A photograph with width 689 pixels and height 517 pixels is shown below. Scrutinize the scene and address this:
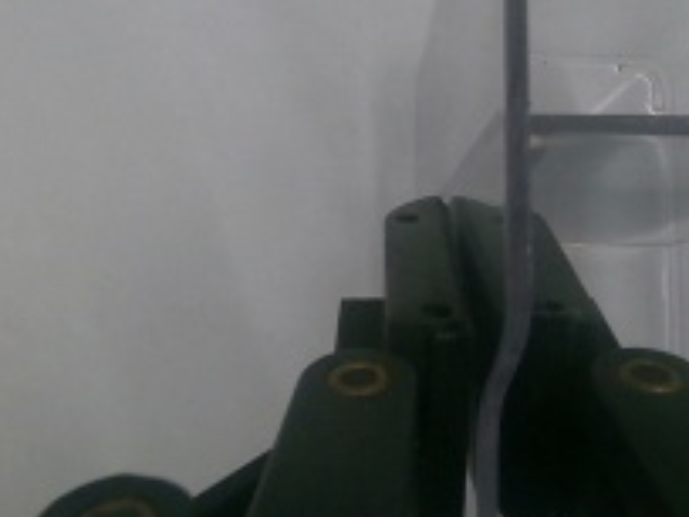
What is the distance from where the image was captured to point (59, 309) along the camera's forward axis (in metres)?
0.160

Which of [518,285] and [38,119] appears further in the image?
[38,119]

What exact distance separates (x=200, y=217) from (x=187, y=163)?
0.013 meters

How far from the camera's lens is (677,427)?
6.2 cm

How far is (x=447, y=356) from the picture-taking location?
2.89 inches

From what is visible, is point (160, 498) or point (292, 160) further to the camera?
point (292, 160)

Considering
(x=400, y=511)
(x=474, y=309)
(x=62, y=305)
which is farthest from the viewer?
(x=62, y=305)

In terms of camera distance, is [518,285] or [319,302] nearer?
[518,285]

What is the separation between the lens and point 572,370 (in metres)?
0.073

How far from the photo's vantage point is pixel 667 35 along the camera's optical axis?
200mm

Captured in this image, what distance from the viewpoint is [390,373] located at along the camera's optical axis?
7.1 cm

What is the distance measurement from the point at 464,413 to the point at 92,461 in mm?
110

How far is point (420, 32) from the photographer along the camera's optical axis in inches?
7.27

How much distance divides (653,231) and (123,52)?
13.6 cm

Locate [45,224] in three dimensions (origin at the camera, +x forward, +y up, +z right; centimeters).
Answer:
(16.1, 0.7, -6.4)

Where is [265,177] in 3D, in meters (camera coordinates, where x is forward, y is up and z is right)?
(0.172, 0.019, -0.018)

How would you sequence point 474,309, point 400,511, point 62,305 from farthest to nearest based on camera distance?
point 62,305 → point 474,309 → point 400,511

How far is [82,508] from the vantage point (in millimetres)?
58

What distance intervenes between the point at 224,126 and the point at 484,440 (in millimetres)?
118

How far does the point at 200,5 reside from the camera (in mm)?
174

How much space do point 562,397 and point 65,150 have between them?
12.8 cm

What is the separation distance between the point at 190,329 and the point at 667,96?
0.461 feet

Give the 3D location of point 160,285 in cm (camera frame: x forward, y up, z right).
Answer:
(16.5, -0.6, -4.0)
